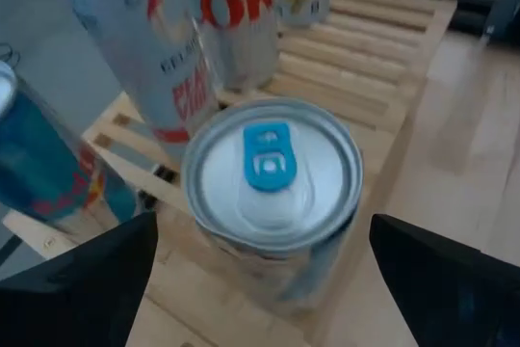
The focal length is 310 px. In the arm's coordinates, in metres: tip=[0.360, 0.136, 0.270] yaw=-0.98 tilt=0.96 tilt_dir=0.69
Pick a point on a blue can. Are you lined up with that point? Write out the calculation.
Blue can: pixel (0, 145)
Spot straight below the gripper: (272, 230)
Error right in the picture ≈ -0.107 m
Error up in the picture ≈ 0.036 m
Picture right, in the arm's axes = (cos(yaw), sin(yaw)) = (cos(-0.98), sin(-0.98)) = (0.557, -0.830)
Picture up, in the arm's axes = (-sin(yaw), cos(yaw)) = (0.830, 0.557)
Move = error right × picture right + error up × picture up = -0.107 × (0.557, -0.830) + 0.036 × (0.830, 0.557) = (-0.030, 0.109) m
Goal = tip + move = (0.360, 0.136) + (-0.030, 0.109) = (0.330, 0.245) m
Length of the move = √((-0.030)² + 0.109²) = 0.113 m
Lined up (within 0.02 m)? 0.113 ≥ 0.02, so no
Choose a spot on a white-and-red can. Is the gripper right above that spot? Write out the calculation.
White-and-red can: pixel (174, 66)
Spot straight below the gripper: (272, 230)
Error right in the picture ≈ -0.050 m
Error up in the picture ≈ 0.107 m
Picture right, in the arm's axes = (cos(yaw), sin(yaw)) = (cos(-0.98), sin(-0.98)) = (0.557, -0.830)
Picture up, in the arm's axes = (-sin(yaw), cos(yaw)) = (0.830, 0.557)
Move = error right × picture right + error up × picture up = -0.050 × (0.557, -0.830) + 0.107 × (0.830, 0.557) = (0.061, 0.101) m
Goal = tip + move = (0.360, 0.136) + (0.061, 0.101) = (0.421, 0.237) m
Length of the move = √(0.061² + 0.101²) = 0.118 m
Lined up (within 0.02 m)? 0.118 ≥ 0.02, so no
